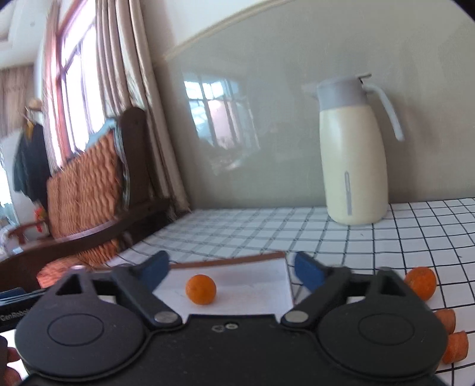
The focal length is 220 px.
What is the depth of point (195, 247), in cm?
45.4
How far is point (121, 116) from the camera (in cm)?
61.3
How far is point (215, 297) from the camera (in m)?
0.28
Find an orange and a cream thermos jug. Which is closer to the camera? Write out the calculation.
Orange: at (200, 290), depth ≈ 25.8 cm
Cream thermos jug: at (353, 157), depth ≈ 33.4 cm
Depths: 25.8 < 33.4
Closer: orange
